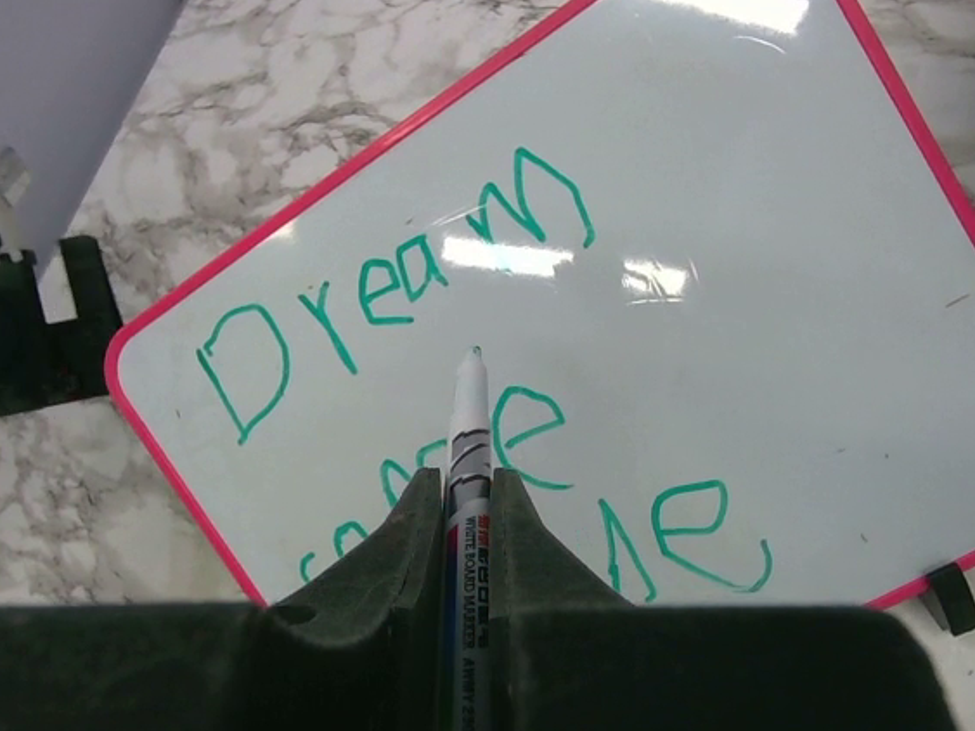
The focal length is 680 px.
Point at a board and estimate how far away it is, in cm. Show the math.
Pixel: (698, 231)
Opposite edges: (241, 581), (955, 180)
Apparent size = √((955 − 241)² + (581 − 180)²) = 819 px
Real size ≈ 34.9 cm
Distance from the camera = focal length × real size / apparent size = 680 × 34.9 / 819 = 29.0 cm
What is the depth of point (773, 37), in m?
0.261
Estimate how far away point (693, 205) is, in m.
0.271
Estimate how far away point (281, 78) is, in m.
0.593
